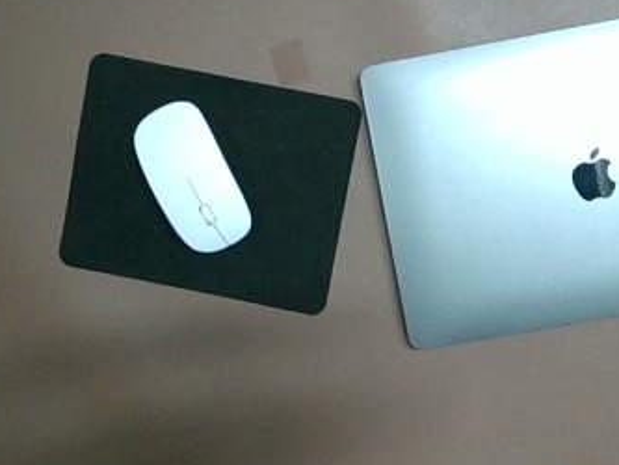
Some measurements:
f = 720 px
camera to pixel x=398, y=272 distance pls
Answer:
Around 53.1 cm.
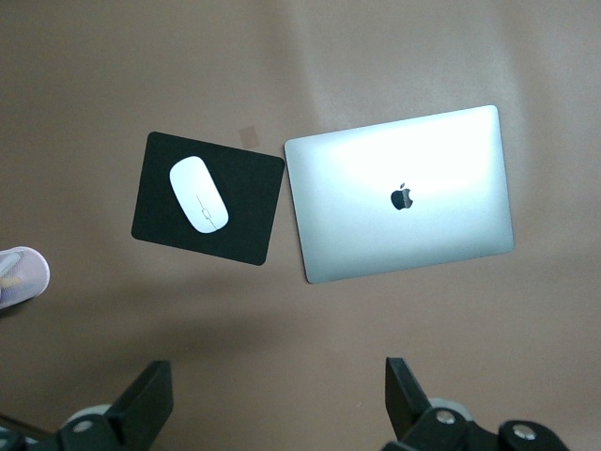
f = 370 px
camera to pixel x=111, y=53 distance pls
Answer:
Around 52.5 cm.
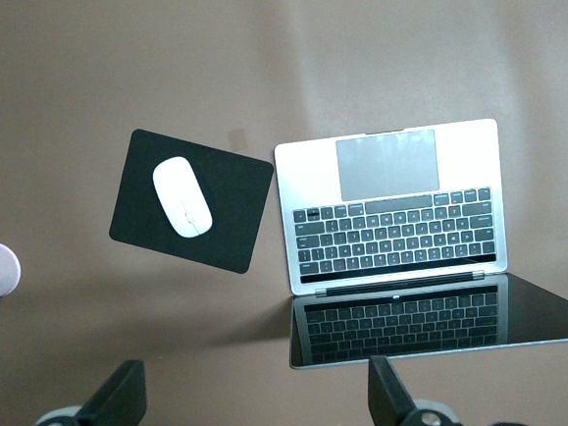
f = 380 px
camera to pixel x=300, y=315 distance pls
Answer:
Around 46.5 cm.
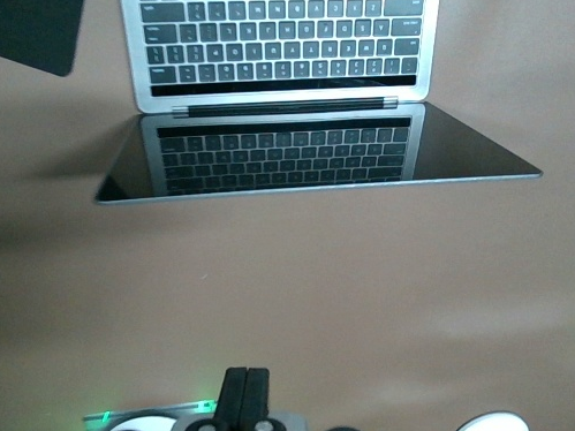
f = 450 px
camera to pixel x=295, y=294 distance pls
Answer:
Around 57.2 cm.
